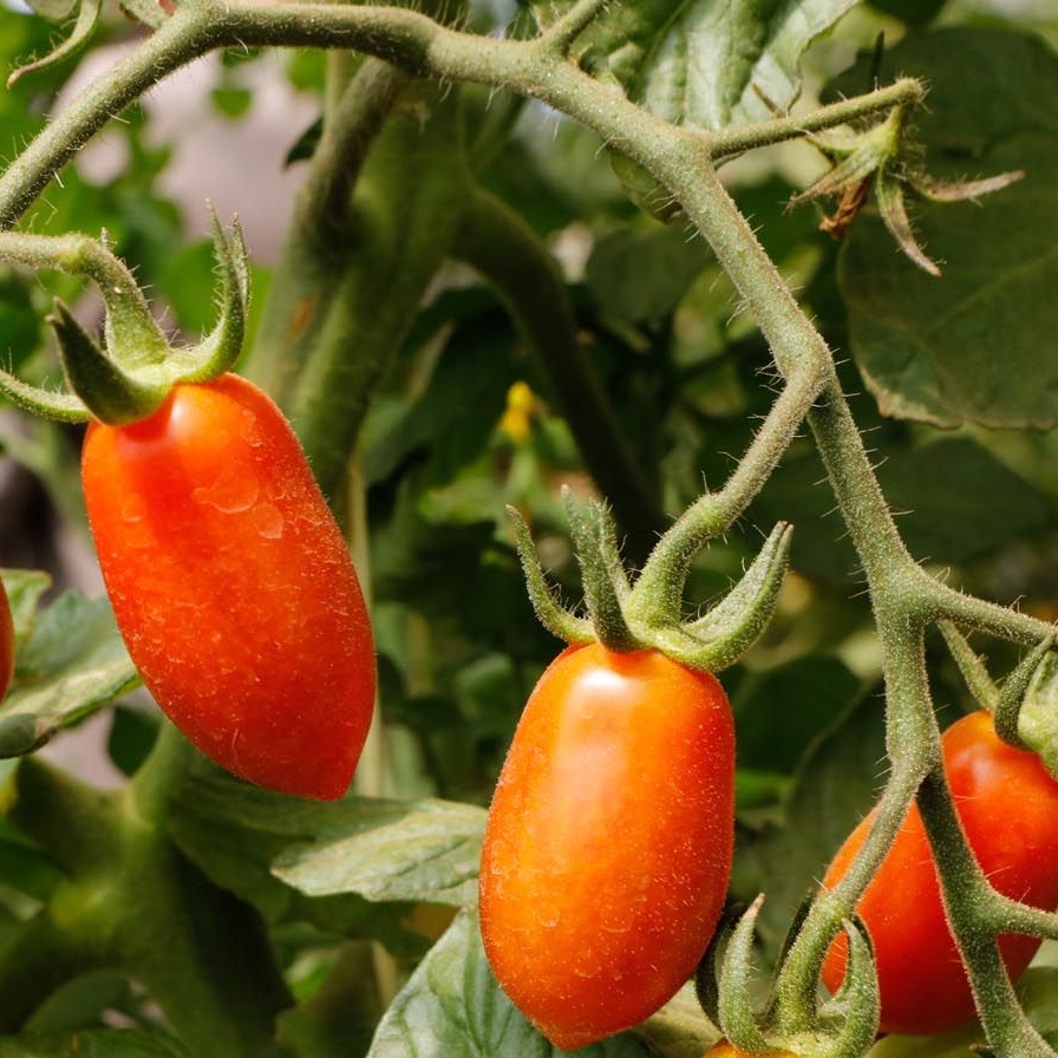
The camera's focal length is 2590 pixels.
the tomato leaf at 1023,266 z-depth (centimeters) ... 39.9
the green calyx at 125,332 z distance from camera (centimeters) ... 29.3
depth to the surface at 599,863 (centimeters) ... 27.7
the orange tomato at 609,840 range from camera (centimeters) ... 27.7
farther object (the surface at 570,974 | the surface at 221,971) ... surface at 221,971
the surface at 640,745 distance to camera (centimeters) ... 27.6
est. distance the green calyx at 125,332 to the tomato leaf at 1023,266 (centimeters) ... 17.3
